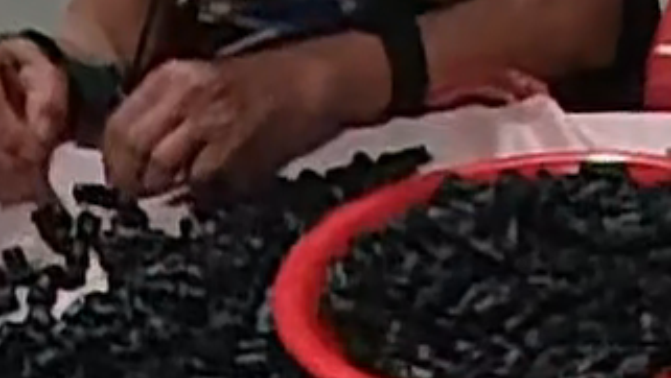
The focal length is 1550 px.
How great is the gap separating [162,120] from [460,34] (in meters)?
0.23

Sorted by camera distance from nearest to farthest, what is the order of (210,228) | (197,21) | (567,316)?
(567,316)
(210,228)
(197,21)

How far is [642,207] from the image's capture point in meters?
0.79

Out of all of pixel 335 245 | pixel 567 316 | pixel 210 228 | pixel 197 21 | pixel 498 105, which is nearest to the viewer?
pixel 567 316

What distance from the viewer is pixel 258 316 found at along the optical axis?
0.77 metres

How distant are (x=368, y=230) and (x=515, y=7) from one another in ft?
1.03

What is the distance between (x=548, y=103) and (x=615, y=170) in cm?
13.8

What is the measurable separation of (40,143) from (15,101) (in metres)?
0.03

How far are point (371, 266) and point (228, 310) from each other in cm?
7.5

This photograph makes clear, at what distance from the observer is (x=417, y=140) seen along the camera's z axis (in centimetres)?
98.5

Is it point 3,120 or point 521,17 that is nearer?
point 3,120

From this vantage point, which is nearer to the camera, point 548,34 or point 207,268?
point 207,268

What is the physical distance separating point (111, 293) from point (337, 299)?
0.14m

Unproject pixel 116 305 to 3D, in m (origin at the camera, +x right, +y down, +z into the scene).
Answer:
(-0.113, 0.061, 0.814)

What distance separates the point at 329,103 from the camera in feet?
3.33

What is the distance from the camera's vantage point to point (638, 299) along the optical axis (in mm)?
710

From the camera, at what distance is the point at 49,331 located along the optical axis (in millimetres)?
807

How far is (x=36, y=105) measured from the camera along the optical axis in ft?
3.12

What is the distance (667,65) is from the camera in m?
1.13

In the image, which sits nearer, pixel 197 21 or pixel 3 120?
pixel 3 120

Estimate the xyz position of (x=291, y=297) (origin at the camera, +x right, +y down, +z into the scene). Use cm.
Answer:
(-2.1, 5.3, 76.6)

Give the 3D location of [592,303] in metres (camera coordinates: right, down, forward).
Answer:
(0.118, 0.053, 0.705)

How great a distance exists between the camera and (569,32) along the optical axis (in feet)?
3.68
